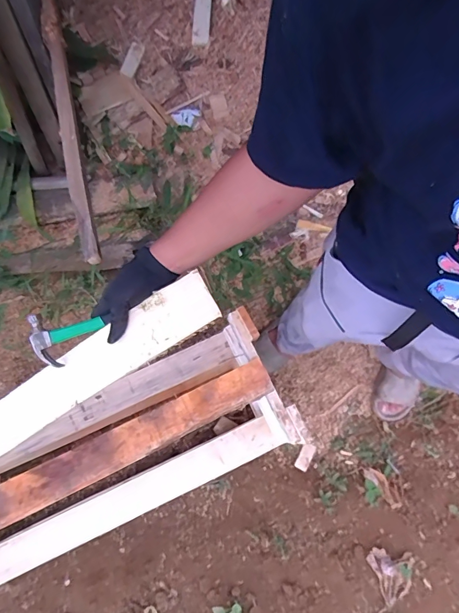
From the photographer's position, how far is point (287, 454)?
1.351m

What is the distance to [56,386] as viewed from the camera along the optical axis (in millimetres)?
653

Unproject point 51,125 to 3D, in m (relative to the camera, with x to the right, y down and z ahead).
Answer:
(-0.495, -0.505, 1.051)

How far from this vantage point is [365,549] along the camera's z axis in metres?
1.204

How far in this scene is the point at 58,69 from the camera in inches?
28.92

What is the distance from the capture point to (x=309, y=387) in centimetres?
142.2

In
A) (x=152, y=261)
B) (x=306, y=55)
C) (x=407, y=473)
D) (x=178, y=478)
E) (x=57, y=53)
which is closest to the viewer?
(x=306, y=55)

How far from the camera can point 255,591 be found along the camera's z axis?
45.02 inches

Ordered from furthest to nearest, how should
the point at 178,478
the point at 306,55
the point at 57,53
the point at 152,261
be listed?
the point at 178,478
the point at 57,53
the point at 152,261
the point at 306,55

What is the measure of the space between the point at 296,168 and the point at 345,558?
1.163m

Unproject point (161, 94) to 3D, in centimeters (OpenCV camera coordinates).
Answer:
(-21.0, -64.4, 118.2)

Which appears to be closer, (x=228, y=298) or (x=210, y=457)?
(x=210, y=457)

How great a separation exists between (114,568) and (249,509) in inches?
16.97

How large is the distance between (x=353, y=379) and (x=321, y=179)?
3.680 ft

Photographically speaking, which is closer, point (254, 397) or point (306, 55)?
point (306, 55)

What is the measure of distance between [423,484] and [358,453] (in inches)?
7.19

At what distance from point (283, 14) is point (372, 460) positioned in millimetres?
1307

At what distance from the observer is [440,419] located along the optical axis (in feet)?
4.479

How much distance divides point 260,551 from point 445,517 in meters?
0.519

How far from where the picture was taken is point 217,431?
1327 millimetres

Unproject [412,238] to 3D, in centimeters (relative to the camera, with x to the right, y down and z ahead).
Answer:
(16.4, -6.4, 39.3)

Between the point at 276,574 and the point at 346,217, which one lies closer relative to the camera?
the point at 346,217

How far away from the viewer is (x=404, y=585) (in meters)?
1.153
